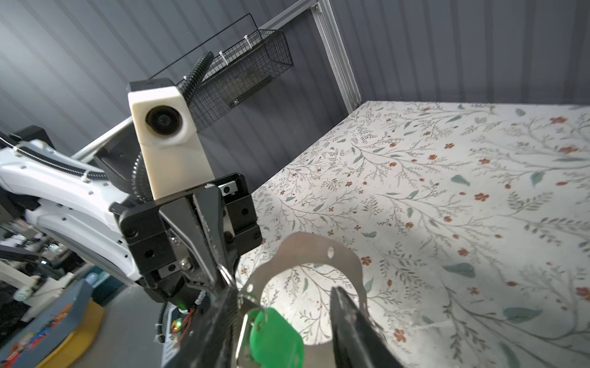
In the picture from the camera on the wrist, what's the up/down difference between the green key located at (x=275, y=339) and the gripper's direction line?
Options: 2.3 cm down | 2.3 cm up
2.3 cm down
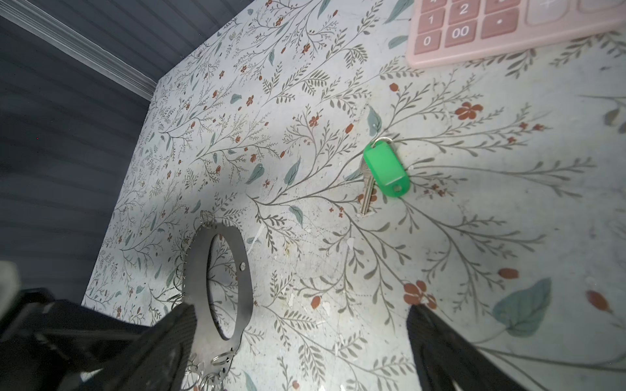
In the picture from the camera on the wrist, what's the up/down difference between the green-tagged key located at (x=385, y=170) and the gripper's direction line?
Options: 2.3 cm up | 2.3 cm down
2.3 cm up
